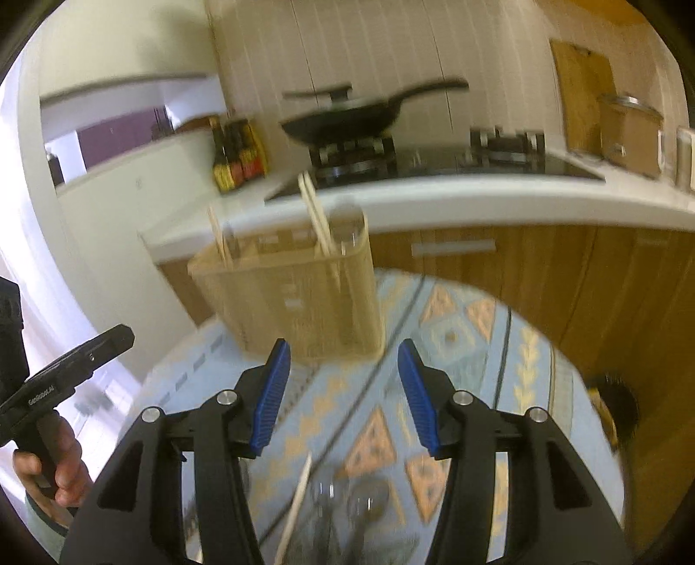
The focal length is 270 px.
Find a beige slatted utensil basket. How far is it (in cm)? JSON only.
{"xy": [281, 287], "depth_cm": 23.6}
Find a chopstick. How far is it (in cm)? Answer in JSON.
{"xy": [300, 491], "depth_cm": 17.9}
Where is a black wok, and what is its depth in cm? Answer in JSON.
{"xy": [346, 120], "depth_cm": 49.2}
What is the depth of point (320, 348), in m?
0.284
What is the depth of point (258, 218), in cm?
44.4
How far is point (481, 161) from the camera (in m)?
0.473
